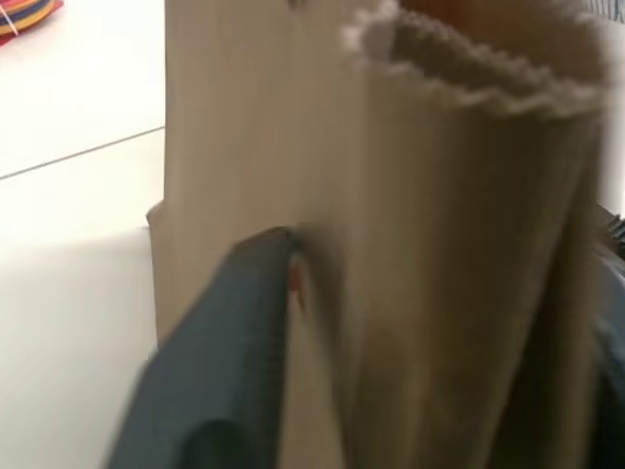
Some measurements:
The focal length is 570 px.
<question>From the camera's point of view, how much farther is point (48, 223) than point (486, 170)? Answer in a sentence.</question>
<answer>From the viewpoint, point (48, 223) is farther than point (486, 170) by approximately 21.0 centimeters.</answer>
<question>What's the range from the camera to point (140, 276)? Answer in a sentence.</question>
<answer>The camera sees point (140, 276) at a depth of 24.5 centimeters.</answer>
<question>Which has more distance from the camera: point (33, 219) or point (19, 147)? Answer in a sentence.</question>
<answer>Out of point (19, 147) and point (33, 219), the one further from the camera is point (19, 147).</answer>
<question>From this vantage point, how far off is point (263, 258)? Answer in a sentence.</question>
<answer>Point (263, 258) has a depth from the camera of 8.3 centimeters.</answer>
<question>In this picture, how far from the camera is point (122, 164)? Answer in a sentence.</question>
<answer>Point (122, 164) is at a depth of 32.0 centimeters.</answer>
